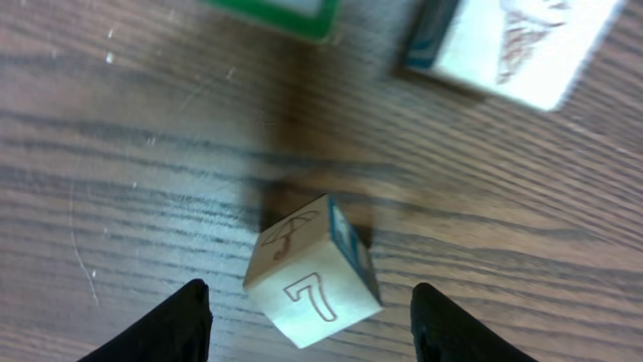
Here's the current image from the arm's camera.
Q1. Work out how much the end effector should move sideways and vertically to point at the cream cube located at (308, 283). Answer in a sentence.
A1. The lateral and vertical move bringing the gripper in line with the cream cube located at (308, 283) is 3 millimeters to the left and 7 millimeters up.

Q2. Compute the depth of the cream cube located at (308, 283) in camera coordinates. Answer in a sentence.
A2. The camera's distance to the cream cube located at (308, 283) comes out to 92 millimeters.

